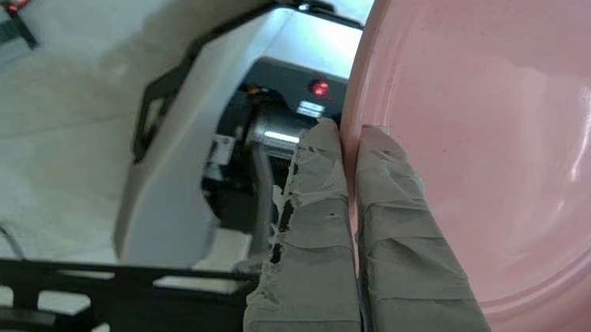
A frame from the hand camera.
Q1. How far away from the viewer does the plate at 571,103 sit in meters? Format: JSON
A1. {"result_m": 0.19}

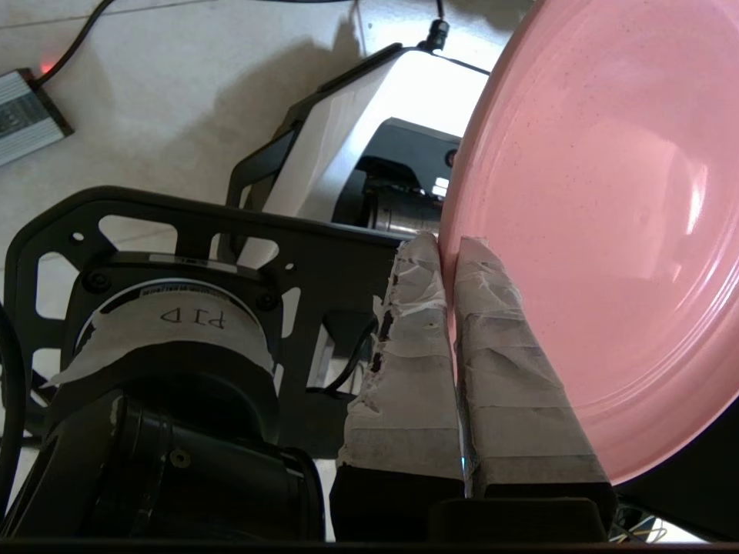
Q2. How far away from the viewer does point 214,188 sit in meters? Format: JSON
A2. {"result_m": 0.88}

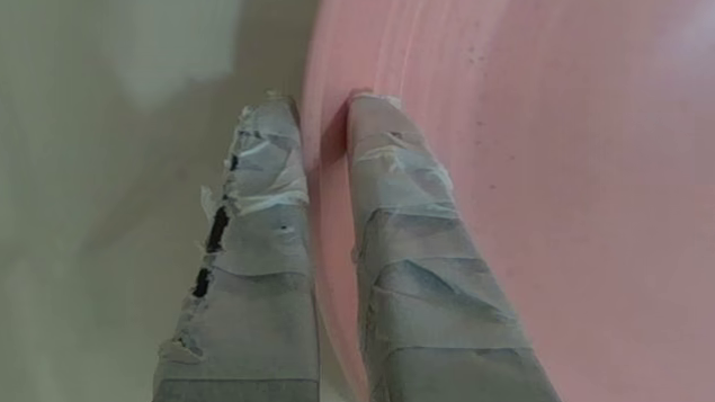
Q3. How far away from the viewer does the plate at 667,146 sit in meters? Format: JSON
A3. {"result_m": 0.16}

